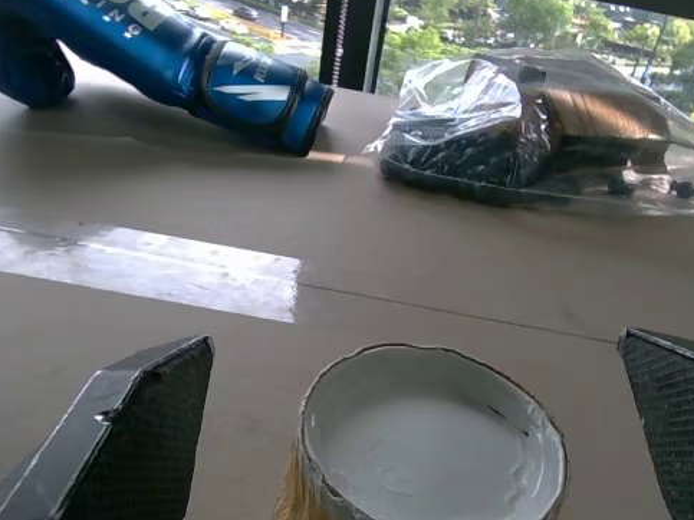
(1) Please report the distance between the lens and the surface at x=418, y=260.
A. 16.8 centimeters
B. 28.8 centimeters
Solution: B.
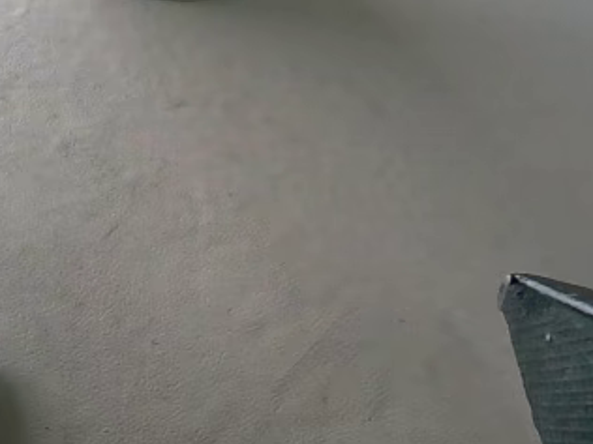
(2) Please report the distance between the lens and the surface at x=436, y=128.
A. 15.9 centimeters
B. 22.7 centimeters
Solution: A.
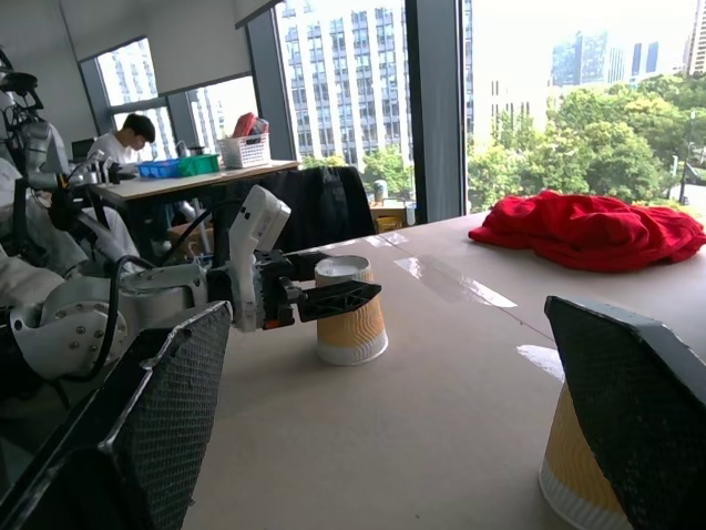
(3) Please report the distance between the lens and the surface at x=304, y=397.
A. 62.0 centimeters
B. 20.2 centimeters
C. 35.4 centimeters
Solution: C.
